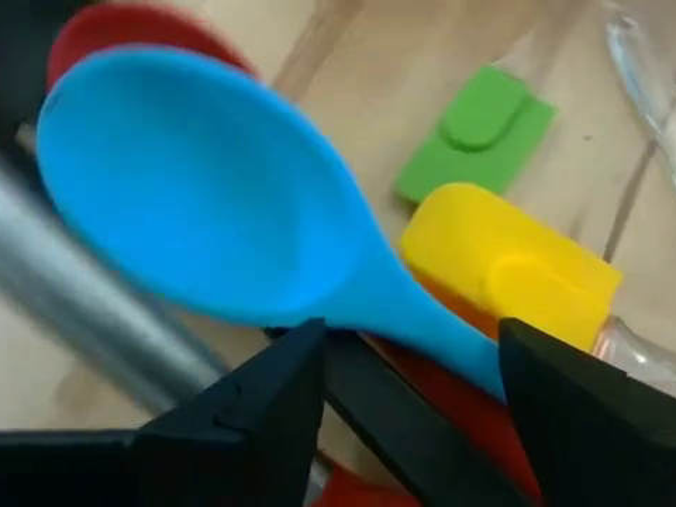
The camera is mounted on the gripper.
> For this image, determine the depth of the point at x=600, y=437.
6.3 cm.
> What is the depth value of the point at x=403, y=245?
11.6 cm.
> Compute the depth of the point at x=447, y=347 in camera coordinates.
10.0 cm.
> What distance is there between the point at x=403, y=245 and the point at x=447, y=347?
2.9 cm.
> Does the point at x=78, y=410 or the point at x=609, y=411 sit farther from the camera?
The point at x=78, y=410.
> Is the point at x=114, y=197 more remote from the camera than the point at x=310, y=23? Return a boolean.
False
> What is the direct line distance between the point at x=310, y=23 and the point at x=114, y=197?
10.3 cm.
